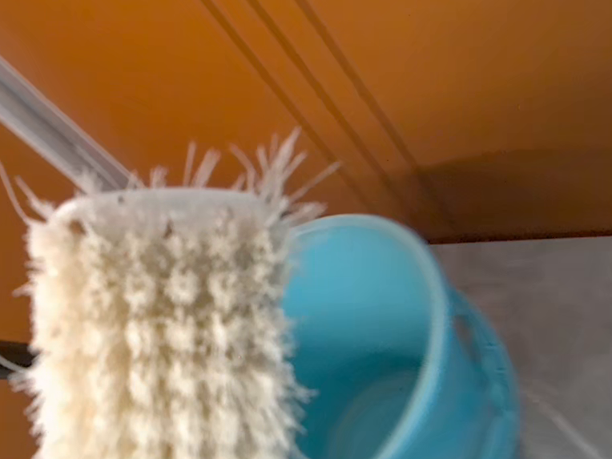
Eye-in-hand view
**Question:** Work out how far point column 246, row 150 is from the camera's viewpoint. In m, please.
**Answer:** ~0.590 metres.

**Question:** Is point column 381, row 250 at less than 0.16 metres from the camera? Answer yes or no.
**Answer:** No.

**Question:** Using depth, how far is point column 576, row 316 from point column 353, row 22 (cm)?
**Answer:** ~26.3 centimetres.

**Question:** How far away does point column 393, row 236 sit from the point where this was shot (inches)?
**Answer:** ~13.9 inches.

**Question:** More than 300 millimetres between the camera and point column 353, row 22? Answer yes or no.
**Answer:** Yes.

